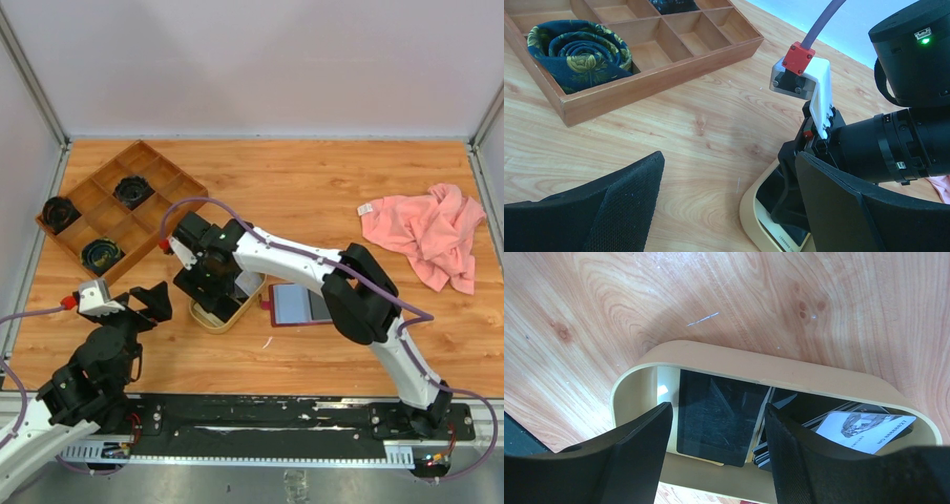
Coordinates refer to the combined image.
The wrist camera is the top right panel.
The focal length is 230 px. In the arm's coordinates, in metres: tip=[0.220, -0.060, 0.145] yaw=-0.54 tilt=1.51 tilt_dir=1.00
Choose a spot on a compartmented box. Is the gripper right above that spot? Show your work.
Compartmented box: pixel (662, 79)
Where the gripper would land: (676, 210)
Gap right in the image ≈ -0.052 m
Gap up in the image ≈ 0.152 m
Image right, in the arm's axes = (cos(yaw), sin(yaw)) = (cos(-0.54), sin(-0.54)) = (0.858, -0.514)
Image up, in the arm's axes = (-sin(yaw), cos(yaw)) = (0.514, 0.858)
Move = gap right × image right + gap up × image up = -0.052 × (0.858, -0.514) + 0.152 × (0.514, 0.858) = (0.034, 0.157) m
New position = tip + move = (0.220, -0.060) + (0.034, 0.157) = (0.254, 0.097) m
Length of the move = √(0.034² + 0.157²) = 0.161 m
Lined up (within 0.02 m)? 0.161 ≥ 0.02, so no
